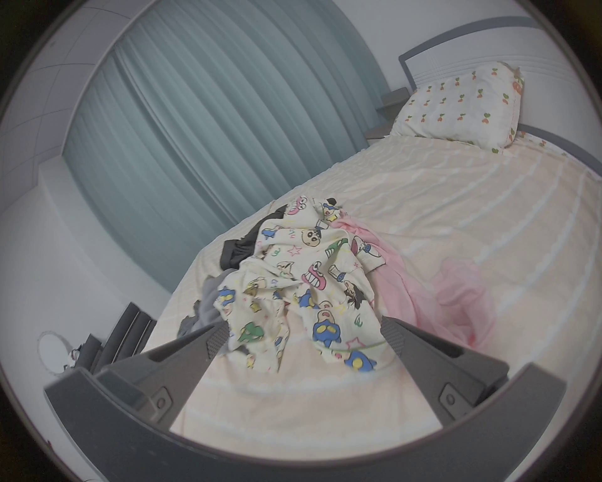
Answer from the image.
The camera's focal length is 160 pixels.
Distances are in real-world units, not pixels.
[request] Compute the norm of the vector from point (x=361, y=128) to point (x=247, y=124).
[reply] 89.9 cm
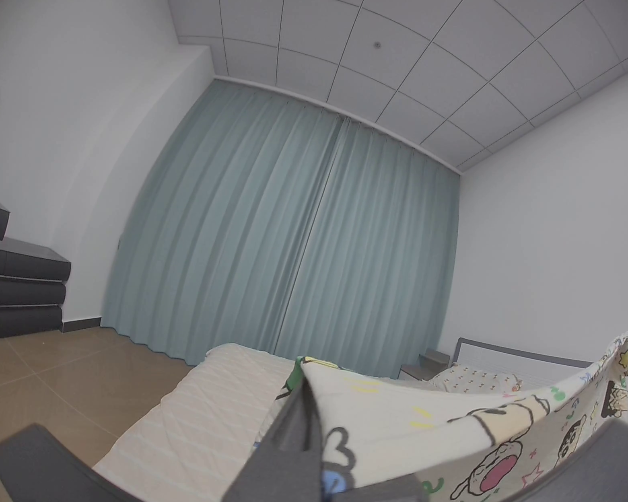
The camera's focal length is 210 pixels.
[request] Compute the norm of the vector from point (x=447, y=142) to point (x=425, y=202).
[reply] 79.1 cm
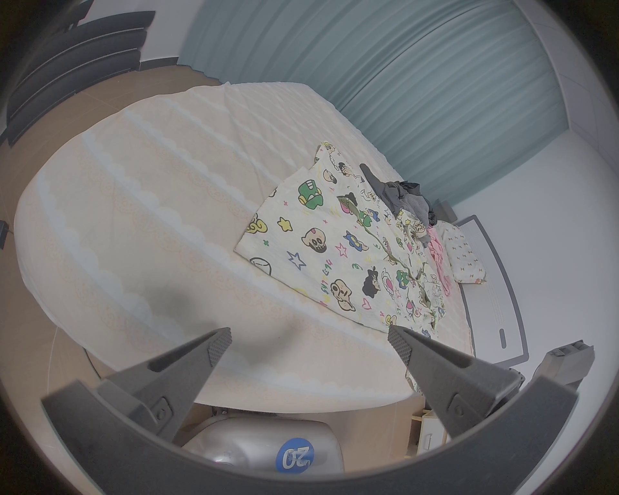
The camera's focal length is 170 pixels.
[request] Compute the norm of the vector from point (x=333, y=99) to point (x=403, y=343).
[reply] 162.7 cm
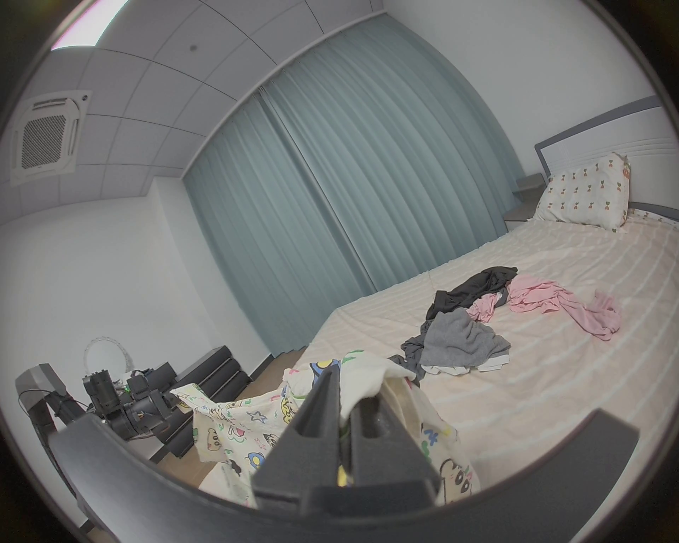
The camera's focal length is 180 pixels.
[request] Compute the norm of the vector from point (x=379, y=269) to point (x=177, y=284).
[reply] 238.8 cm
